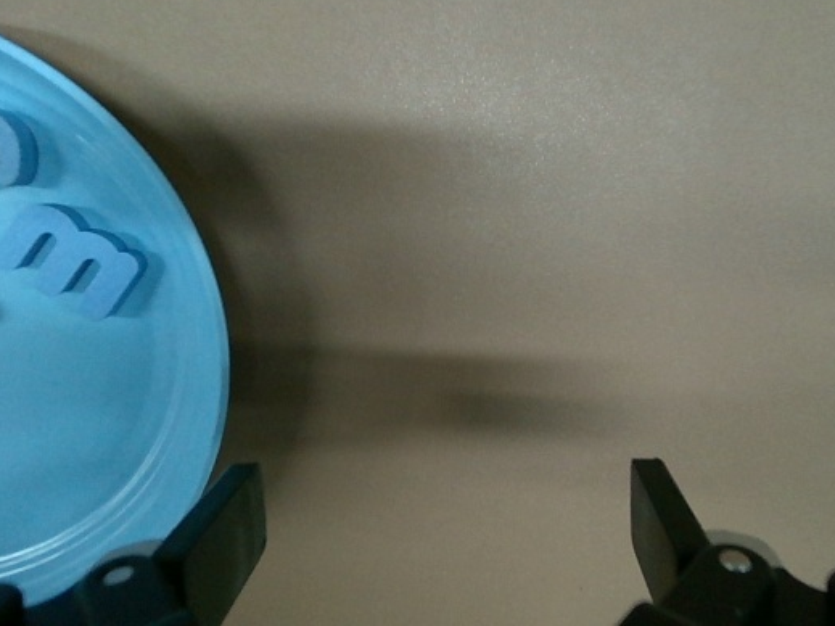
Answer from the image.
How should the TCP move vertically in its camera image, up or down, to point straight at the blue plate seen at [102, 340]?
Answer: Up.
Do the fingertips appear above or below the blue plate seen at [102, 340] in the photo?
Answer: Below.
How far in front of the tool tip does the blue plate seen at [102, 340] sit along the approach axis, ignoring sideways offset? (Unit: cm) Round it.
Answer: About 3 cm.
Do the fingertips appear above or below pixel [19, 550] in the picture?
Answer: Above.
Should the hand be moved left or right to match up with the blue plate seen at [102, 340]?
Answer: Left.
